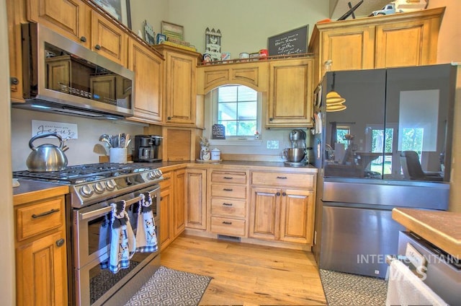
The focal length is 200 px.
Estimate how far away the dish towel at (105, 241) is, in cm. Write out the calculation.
Edge pixels: (106, 214), (103, 268)
True span ≈ 34.1 cm
Apparent span = √((106 - 103)² + (268 - 214)²) = 54 px
Depth = focal length · true span / apparent span = 200 · 34.1 / 54 = 126.3 cm
